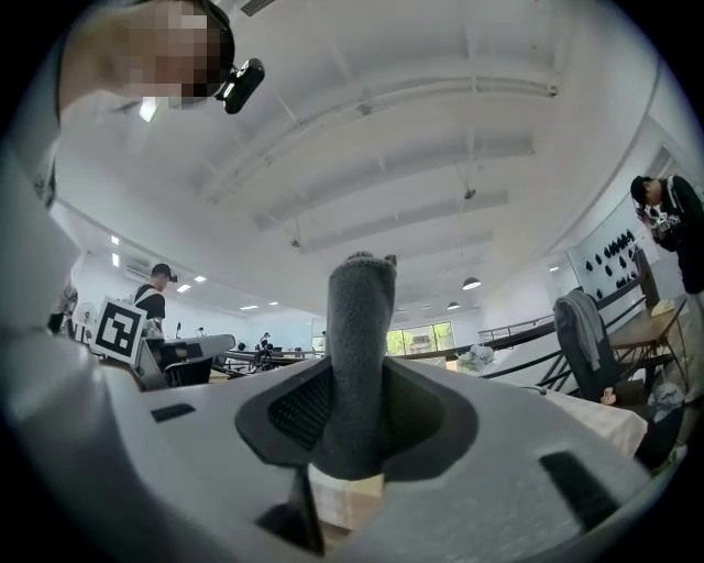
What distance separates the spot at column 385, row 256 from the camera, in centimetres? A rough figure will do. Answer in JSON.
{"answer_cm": 492}
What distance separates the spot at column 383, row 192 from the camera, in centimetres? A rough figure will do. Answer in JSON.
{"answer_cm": 300}
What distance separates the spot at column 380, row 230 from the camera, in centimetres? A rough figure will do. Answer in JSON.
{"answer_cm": 390}
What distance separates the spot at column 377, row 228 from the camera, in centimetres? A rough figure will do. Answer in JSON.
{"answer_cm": 390}
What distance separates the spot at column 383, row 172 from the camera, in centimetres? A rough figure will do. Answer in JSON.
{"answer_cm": 251}
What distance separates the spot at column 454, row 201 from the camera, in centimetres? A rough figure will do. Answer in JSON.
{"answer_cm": 320}
